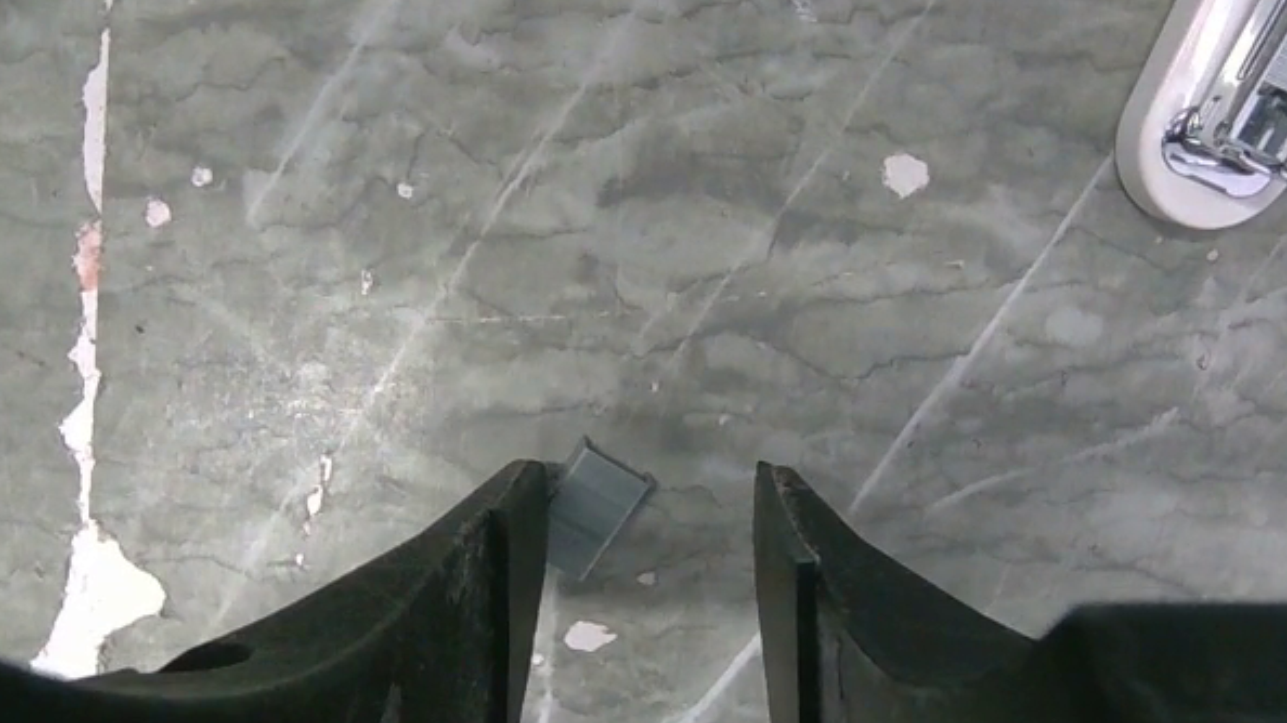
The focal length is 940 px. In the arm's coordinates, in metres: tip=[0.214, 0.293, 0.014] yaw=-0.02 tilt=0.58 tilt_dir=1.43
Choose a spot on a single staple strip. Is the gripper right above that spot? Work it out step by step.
Single staple strip: pixel (603, 505)
Where the gripper would land: (648, 471)
Offset right in the picture ≈ -0.008 m
Offset up in the picture ≈ -0.006 m
Picture right, in the arm's axes = (cos(yaw), sin(yaw)) = (cos(-0.02), sin(-0.02)) = (1.000, -0.020)
Picture up, in the arm's axes = (-sin(yaw), cos(yaw)) = (0.020, 1.000)
Move = offset right × picture right + offset up × picture up = -0.008 × (1.000, -0.020) + (-0.006) × (0.020, 1.000) = (-0.008, -0.006) m
New position = tip + move = (0.214, 0.293) + (-0.008, -0.006) = (0.206, 0.287) m
Distance to move = √((-0.008)² + (-0.006)²) = 0.010 m
Lined up (within 0.02 m)? 0.010 < 0.02, so yes
